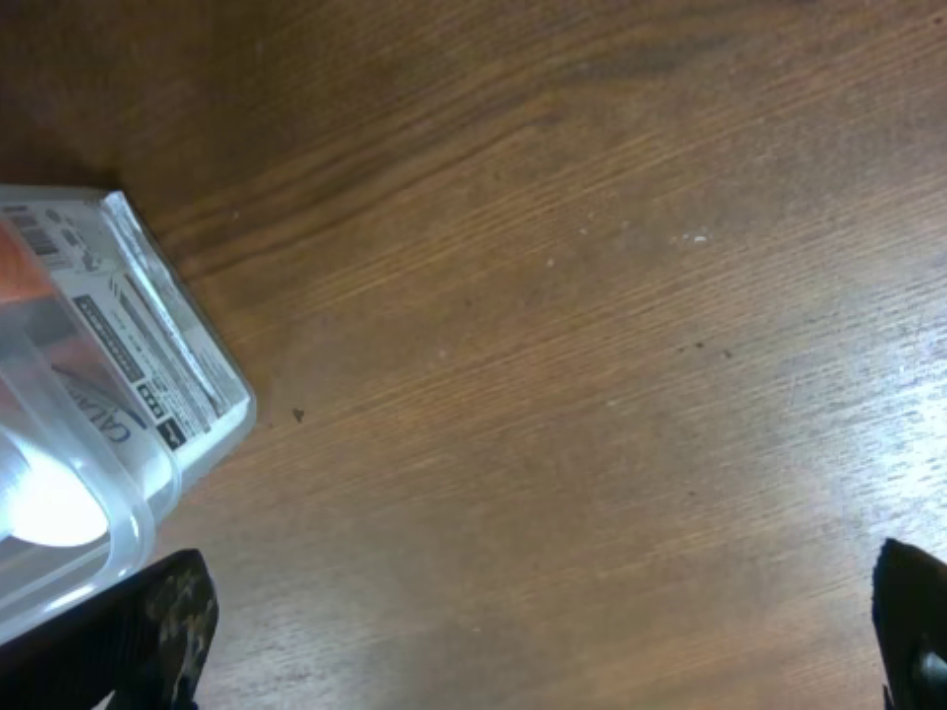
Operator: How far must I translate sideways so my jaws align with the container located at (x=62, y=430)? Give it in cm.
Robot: 12.2 centimeters to the left.
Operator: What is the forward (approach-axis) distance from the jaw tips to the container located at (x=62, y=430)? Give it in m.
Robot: 0.072 meters.
